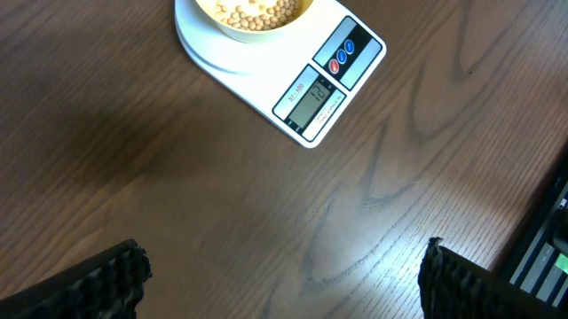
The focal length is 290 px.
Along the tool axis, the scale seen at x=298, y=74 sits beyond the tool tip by 9.7 inches.
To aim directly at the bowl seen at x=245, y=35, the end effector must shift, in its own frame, up.
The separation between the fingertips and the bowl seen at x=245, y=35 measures 8.7 inches.
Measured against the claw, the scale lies right.
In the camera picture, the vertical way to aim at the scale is up.
